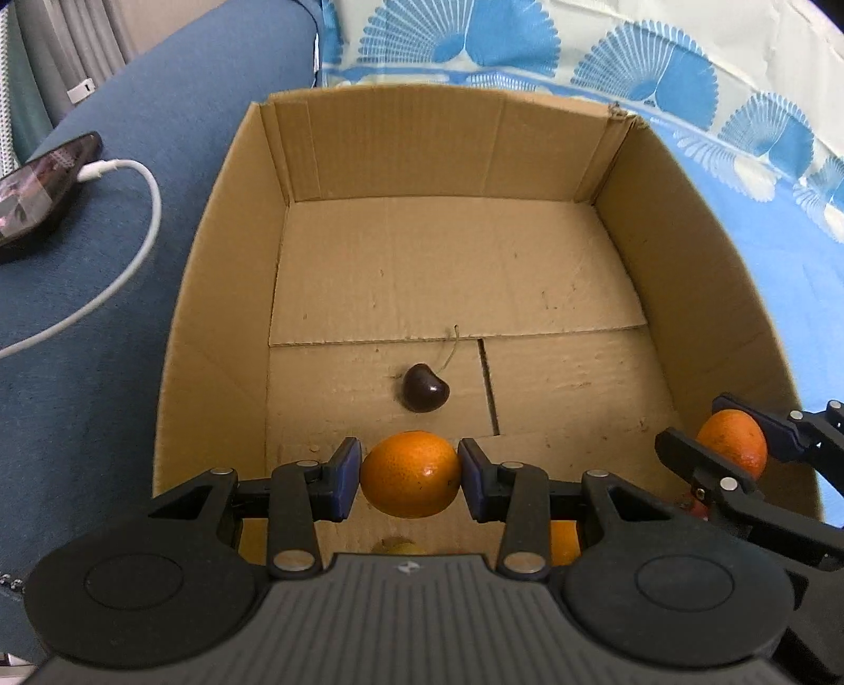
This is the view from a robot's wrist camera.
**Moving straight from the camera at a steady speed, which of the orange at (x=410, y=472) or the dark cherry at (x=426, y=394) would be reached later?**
The dark cherry.

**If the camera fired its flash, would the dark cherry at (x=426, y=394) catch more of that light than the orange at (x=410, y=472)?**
No.

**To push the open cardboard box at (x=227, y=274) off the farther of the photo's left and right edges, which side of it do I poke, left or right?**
Left.

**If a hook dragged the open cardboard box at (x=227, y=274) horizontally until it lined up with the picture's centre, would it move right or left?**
Right.

